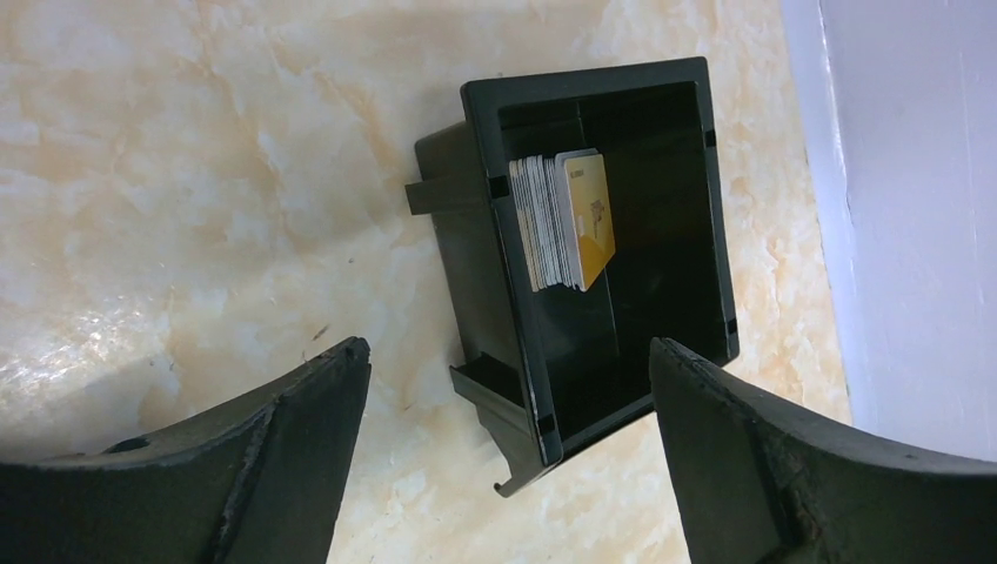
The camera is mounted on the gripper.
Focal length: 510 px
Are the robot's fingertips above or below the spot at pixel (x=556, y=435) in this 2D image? In the 2D image, the robot's fingertips are above the spot at pixel (x=556, y=435).
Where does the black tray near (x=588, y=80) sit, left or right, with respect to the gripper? Right, no doubt.
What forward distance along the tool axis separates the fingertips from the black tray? 3.7 inches.
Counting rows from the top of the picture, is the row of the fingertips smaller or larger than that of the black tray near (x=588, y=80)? The row number is larger for the fingertips.
